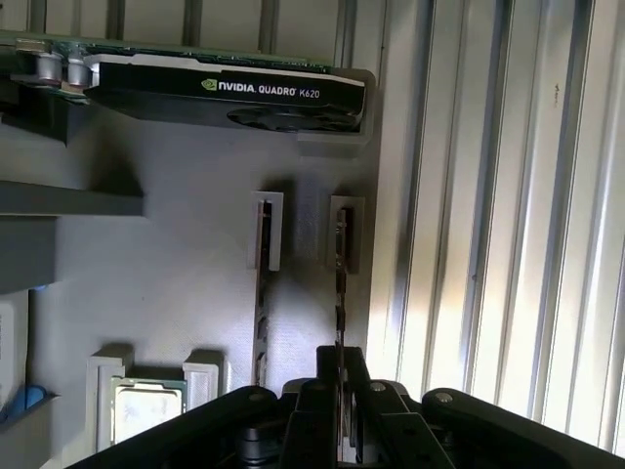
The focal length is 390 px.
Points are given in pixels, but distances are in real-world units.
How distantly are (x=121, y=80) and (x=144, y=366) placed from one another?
0.466ft

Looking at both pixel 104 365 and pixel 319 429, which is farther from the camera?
pixel 104 365

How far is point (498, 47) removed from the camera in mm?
190

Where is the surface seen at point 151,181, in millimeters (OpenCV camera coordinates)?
(-80, -28, 191)

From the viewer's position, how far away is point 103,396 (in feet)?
0.62

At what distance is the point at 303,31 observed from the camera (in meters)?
0.19

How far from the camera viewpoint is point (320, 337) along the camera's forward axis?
0.20 metres

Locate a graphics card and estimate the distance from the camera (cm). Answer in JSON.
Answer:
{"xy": [226, 93], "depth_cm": 11.8}

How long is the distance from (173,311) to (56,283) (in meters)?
0.06

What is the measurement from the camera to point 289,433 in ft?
0.29

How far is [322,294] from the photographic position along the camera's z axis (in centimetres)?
19.5

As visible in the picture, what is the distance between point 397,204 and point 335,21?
9.6cm

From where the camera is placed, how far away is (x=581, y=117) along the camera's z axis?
193mm

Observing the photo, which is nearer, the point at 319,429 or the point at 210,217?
the point at 319,429

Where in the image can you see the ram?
[341, 283]

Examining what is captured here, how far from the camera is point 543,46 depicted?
0.625ft

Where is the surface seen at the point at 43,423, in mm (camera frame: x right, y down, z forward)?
(-135, 93, 191)
